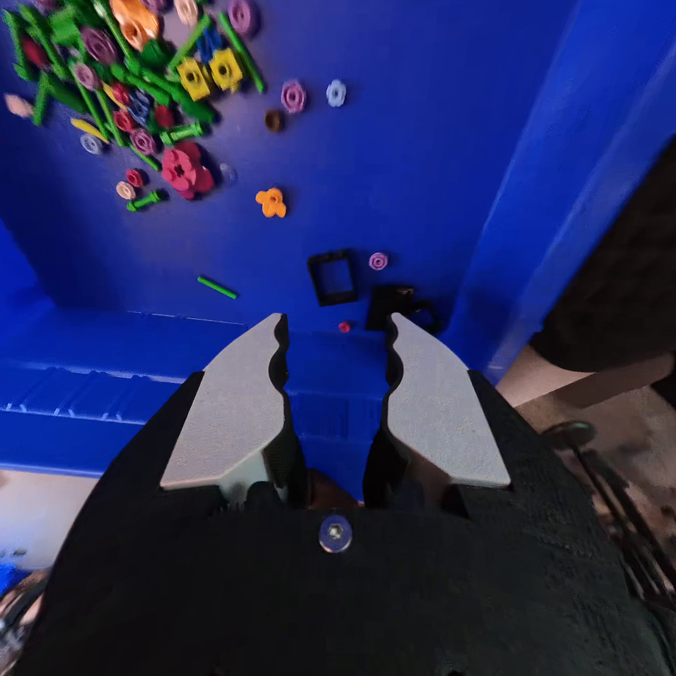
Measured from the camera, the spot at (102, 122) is 12.3 centimeters away.
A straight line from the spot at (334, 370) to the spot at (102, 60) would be 16.7 centimeters long.
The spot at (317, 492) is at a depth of 10.9 centimeters.
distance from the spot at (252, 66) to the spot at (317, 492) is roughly 16.5 centimeters
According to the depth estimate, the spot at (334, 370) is 17.4 centimeters from the camera.
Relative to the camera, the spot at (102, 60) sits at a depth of 10.8 centimeters.
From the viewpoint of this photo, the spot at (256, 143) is 12.6 centimeters away.
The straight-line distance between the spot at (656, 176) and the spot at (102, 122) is 23.5 centimeters.
